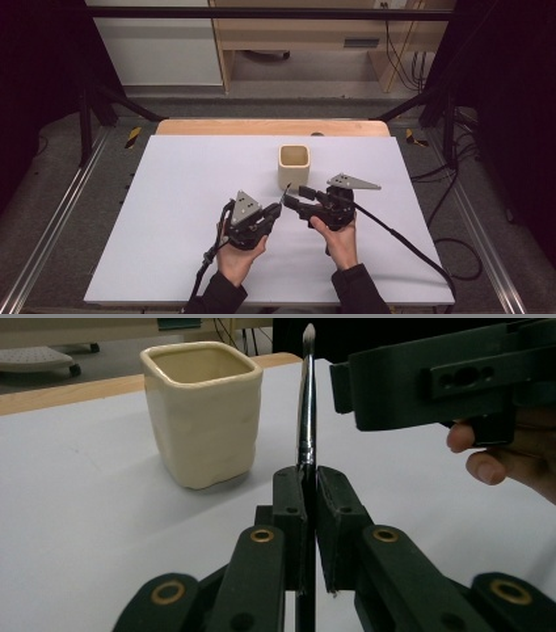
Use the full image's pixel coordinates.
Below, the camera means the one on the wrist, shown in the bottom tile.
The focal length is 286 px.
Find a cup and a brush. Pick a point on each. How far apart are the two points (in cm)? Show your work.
Cup: pixel (199, 409), depth: about 20.8 cm
Brush: pixel (306, 402), depth: about 9.2 cm
Gap across the image: about 7.0 cm
Depth gap = 20.8 - 9.2 = 11.6 cm
Total distance = sqrt(gap across the image^2 + depth gap^2) = sqrt(7.0^2 + 11.6^2) = 13.5 cm
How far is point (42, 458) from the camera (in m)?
0.275
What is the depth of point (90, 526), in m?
0.227
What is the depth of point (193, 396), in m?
0.199
